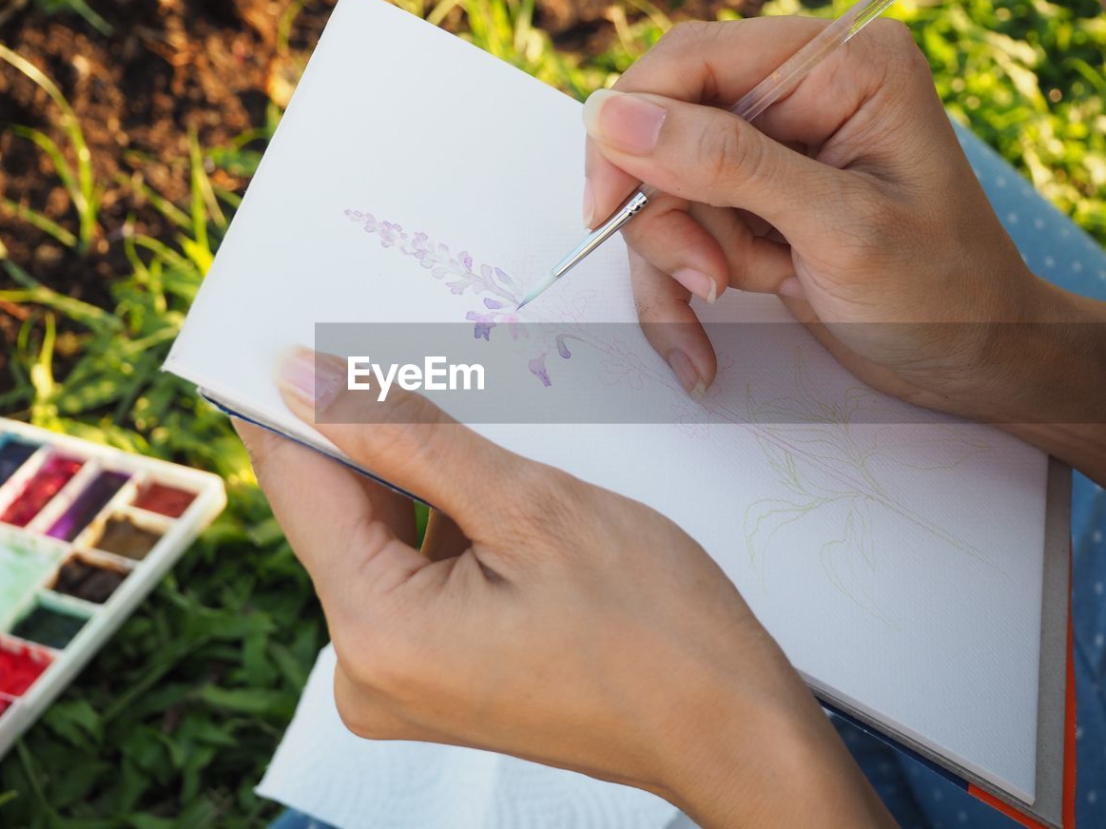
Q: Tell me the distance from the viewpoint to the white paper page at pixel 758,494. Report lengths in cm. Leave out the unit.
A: 31
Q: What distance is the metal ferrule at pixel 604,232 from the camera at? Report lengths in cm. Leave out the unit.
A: 32
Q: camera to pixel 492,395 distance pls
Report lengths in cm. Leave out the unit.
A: 30
